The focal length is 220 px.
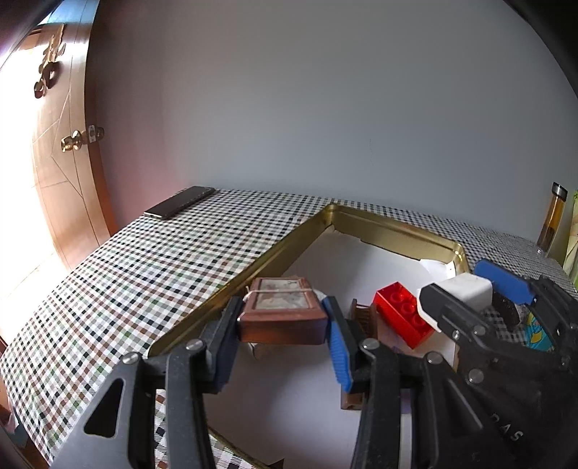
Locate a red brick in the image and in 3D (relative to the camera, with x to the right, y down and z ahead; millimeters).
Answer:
(401,317), at (97, 59, 156)

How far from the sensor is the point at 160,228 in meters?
0.329

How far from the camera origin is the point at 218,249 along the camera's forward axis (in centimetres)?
28.3

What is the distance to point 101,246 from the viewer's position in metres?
0.281

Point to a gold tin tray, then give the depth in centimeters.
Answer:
(390, 227), 26.2 centimeters

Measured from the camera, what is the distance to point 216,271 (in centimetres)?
24.5

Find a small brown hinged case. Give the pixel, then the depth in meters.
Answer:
(280, 317), 0.096 meters

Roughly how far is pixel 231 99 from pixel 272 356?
48.8 cm

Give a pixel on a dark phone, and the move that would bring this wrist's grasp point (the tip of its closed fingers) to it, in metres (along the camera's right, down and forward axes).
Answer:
[179,207], offset (-0.198, -0.109, 0.255)

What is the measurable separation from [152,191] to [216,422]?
2.154ft

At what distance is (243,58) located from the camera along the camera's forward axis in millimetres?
341

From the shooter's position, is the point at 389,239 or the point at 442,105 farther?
the point at 442,105

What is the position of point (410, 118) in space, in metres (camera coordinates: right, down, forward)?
(0.255, -0.255, 0.333)

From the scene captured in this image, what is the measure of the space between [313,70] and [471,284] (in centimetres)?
44.4

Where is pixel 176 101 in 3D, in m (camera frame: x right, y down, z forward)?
(-0.266, -0.364, 0.418)

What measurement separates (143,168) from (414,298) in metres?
0.715

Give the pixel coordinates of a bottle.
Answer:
[552,217]

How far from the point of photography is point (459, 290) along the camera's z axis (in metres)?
0.099

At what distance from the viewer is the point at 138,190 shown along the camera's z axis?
1.934 ft

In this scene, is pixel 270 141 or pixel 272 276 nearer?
pixel 272 276

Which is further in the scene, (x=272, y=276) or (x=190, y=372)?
(x=272, y=276)

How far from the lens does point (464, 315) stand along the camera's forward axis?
75 millimetres
